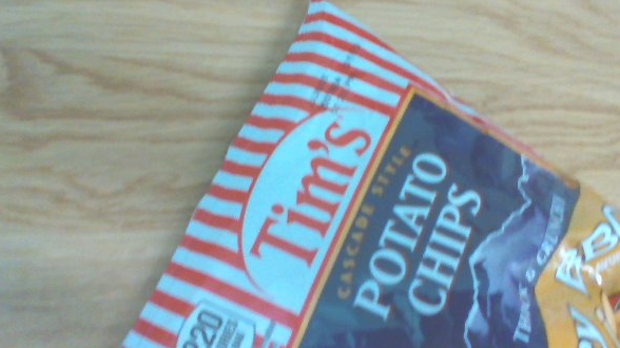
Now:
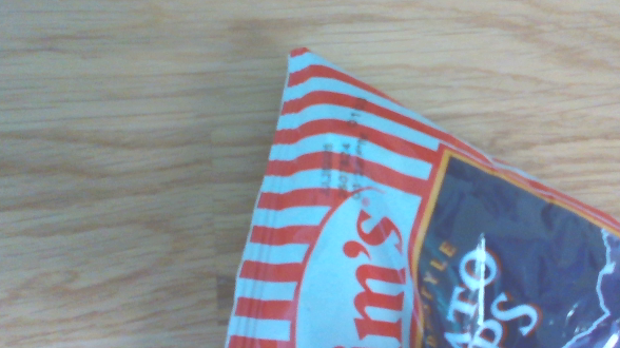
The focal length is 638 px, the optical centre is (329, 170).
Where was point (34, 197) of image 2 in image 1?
[146, 111]
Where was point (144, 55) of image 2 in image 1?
[229, 10]
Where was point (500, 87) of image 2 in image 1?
[489, 61]
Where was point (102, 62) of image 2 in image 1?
[198, 13]
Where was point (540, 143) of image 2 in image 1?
[519, 107]
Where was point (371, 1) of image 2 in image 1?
out of view
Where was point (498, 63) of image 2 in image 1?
[487, 43]
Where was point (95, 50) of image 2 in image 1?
[193, 3]
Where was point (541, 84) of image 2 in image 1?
[519, 62]
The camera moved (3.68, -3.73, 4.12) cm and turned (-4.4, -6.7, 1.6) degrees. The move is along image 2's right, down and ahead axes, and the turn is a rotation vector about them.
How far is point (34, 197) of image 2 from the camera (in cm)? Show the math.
In image 1: (146, 111)
Lens distortion: small
Without the rotation = (146, 111) rotated by (4.4, 6.7, -1.6) degrees = (221, 67)
Parallax in x = 221 - 34 = 187 px
Pixels from centre = 221 - 329 = -108 px
Depth = (focal length * move right - pixels from centre * move ahead) / parallax = (638 * 3.68 - (-108) * 4.12) / 187 = (2347.84 - (-444.96)) / 187 = 2792.8 / 187 = 14.9 cm
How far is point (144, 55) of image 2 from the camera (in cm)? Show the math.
In image 1: (229, 10)
Lens distortion: small
Without the rotation = (229, 10) rotated by (4.4, 6.7, -1.6) degrees = (298, -39)
Parallax in x = 298 - 144 = 154 px
Pixels from centre = 298 - 329 = -31 px
Depth = (focal length * move right - pixels from centre * move ahead) / parallax = (638 * 3.68 - (-31) * 4.12) / 154 = (2347.84 - (-127.72)) / 154 = 2475.56 / 154 = 16.1 cm
